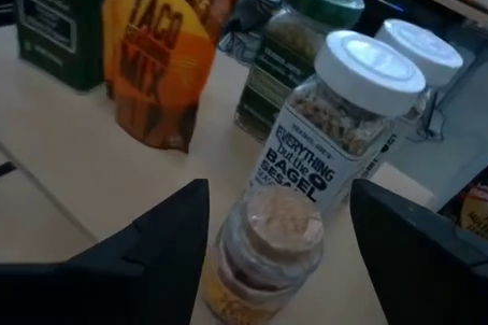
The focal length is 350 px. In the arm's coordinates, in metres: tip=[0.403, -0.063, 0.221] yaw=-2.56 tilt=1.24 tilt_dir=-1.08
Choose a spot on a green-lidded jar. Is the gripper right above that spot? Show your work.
Green-lidded jar: pixel (304, 29)
Spot straight below the gripper: (263, 230)
Error right in the image ~ 0.018 m
Error up in the image ~ 0.111 m
Image right, in the arm's axes = (cos(yaw), sin(yaw)) = (cos(-2.56), sin(-2.56)) = (-0.836, -0.549)
Image up, in the arm's axes = (-sin(yaw), cos(yaw)) = (0.549, -0.836)
Move = error right * image right + error up * image up = 0.018 * (-0.836, -0.549) + 0.111 * (0.549, -0.836) = (0.046, -0.103) m
Target = tip + move = (0.403, -0.063) + (0.046, -0.103) = (0.449, -0.166) m
Length of the move = sqrt(0.046**2 + (-0.103)**2) = 0.113 m
Lined up (within 0.02 m)? 0.113 >= 0.02, so no
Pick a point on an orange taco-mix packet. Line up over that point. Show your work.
Orange taco-mix packet: pixel (164, 40)
Spot straight below the gripper: (263, 230)
Error right in the image ~ -0.053 m
Error up in the image ~ 0.087 m
Image right, in the arm's axes = (cos(yaw), sin(yaw)) = (cos(-2.56), sin(-2.56)) = (-0.836, -0.549)
Image up, in the arm's axes = (-sin(yaw), cos(yaw)) = (0.549, -0.836)
Move = error right * image right + error up * image up = -0.053 * (-0.836, -0.549) + 0.087 * (0.549, -0.836) = (0.092, -0.044) m
Target = tip + move = (0.403, -0.063) + (0.092, -0.044) = (0.495, -0.107) m
Length of the move = sqrt(0.092**2 + (-0.044)**2) = 0.102 m
Already lined up (within 0.02 m)? 0.102 >= 0.02, so no
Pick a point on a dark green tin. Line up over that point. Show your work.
Dark green tin: pixel (57, 12)
Spot straight below the gripper: (263, 230)
Error right in the image ~ -0.120 m
Error up in the image ~ 0.124 m
Image right, in the arm's axes = (cos(yaw), sin(yaw)) = (cos(-2.56), sin(-2.56)) = (-0.836, -0.549)
Image up, in the arm's axes = (-sin(yaw), cos(yaw)) = (0.549, -0.836)
Move = error right * image right + error up * image up = -0.120 * (-0.836, -0.549) + 0.124 * (0.549, -0.836) = (0.168, -0.038) m
Target = tip + move = (0.403, -0.063) + (0.168, -0.038) = (0.571, -0.101) m
Length of the move = sqrt(0.168**2 + (-0.038)**2) = 0.172 m
Already lined up (within 0.02 m)? 0.172 >= 0.02, so no
